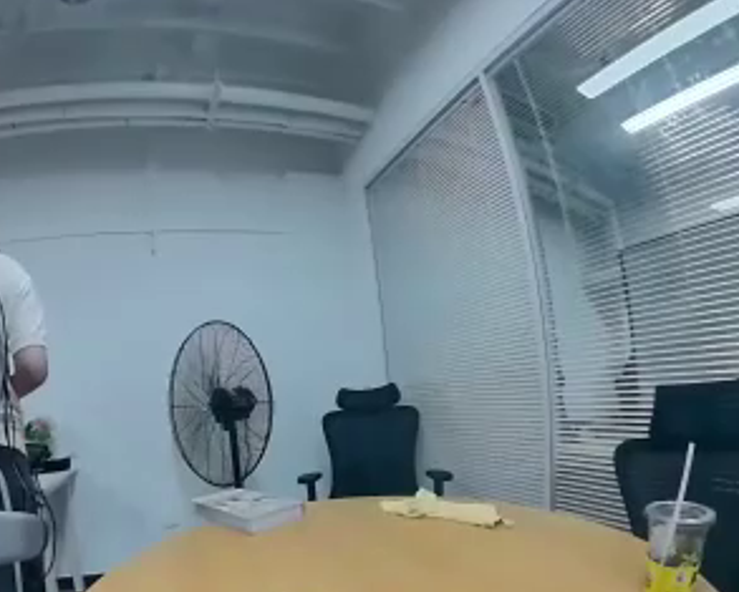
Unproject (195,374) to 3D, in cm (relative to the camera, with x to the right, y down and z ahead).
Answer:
(-82.7, 34.9, 166.2)

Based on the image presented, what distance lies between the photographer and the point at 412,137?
2127 mm

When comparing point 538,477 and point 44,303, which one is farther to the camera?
point 44,303

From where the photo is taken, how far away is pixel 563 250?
1403mm

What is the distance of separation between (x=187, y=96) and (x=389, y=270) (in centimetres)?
149.7

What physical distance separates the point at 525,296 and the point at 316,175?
1.814 metres

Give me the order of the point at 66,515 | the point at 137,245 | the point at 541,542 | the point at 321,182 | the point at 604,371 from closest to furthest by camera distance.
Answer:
1. the point at 541,542
2. the point at 604,371
3. the point at 66,515
4. the point at 137,245
5. the point at 321,182

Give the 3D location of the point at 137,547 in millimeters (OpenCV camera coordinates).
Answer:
(-1270, 1363, 1521)

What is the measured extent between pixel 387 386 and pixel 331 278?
33.70 inches

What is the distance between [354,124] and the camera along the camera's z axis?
257.1 cm

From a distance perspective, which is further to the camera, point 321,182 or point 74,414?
point 321,182

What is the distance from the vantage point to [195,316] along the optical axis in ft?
6.834

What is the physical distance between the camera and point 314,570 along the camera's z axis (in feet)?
1.664

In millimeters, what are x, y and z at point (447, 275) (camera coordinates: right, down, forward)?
(373, -101, 1900)

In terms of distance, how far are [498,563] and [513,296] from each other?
1.166 meters

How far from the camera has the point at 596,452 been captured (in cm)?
118.2

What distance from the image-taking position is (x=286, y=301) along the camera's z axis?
2.356 metres

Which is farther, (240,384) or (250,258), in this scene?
(250,258)

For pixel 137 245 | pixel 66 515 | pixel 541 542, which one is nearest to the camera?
pixel 541 542

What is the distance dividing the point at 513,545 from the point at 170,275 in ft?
7.095

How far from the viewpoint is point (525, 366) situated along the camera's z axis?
1456 mm

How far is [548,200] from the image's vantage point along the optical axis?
1.469m

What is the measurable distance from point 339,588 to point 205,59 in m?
2.995
